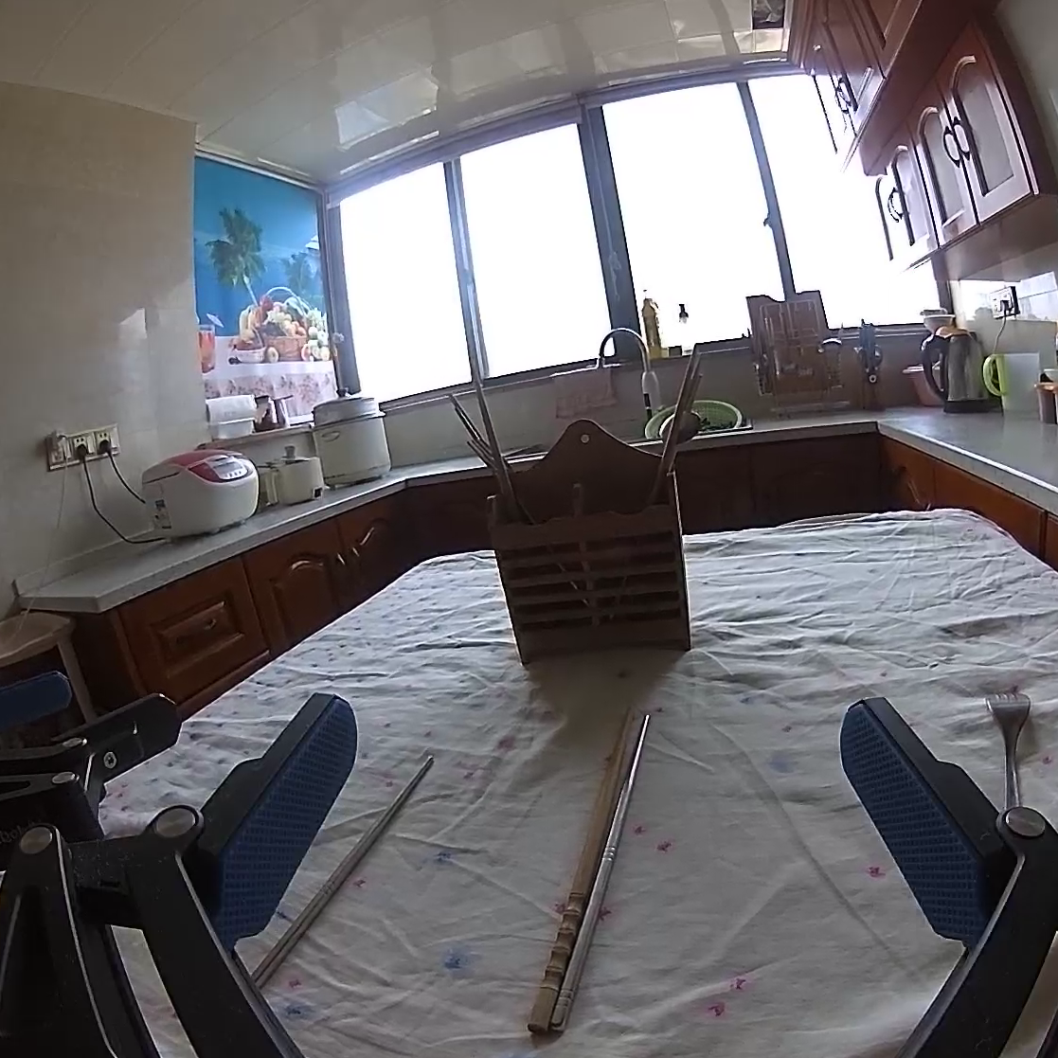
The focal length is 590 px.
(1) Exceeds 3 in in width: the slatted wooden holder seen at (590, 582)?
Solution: yes
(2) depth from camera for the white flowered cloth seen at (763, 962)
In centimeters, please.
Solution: 16.6 cm
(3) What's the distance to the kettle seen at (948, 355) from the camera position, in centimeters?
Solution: 136.8 cm
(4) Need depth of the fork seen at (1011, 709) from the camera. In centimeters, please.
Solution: 25.6 cm
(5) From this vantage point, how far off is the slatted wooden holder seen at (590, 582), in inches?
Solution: 17.8 in
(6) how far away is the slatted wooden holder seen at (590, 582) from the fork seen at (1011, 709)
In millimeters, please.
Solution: 315 mm
